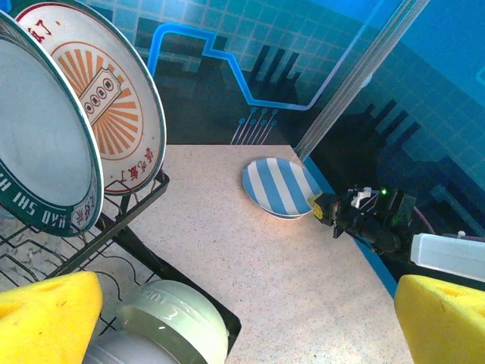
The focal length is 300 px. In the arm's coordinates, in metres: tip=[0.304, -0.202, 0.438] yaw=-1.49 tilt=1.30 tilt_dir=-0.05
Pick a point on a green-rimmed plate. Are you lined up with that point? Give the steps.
Green-rimmed plate: pixel (38, 136)
Where the gripper would land if lowered straight down: below the picture
Gap right in the picture ≈ -0.142 m
Gap up in the picture ≈ 0.166 m
Picture right, in the arm's axes = (cos(yaw), sin(yaw)) = (cos(-1.49), sin(-1.49)) = (0.081, -0.997)
Picture up, in the arm's axes = (-sin(yaw), cos(yaw)) = (0.997, 0.081)
Move = gap right × picture right + gap up × picture up = -0.142 × (0.081, -0.997) + 0.166 × (0.997, 0.081) = (0.154, 0.155) m
New position = tip + move = (0.304, -0.202) + (0.154, 0.155) = (0.458, -0.047) m
Length of the move = √(0.154² + 0.155²) = 0.218 m
Lined up (within 0.02 m)? 0.218 ≥ 0.02, so no
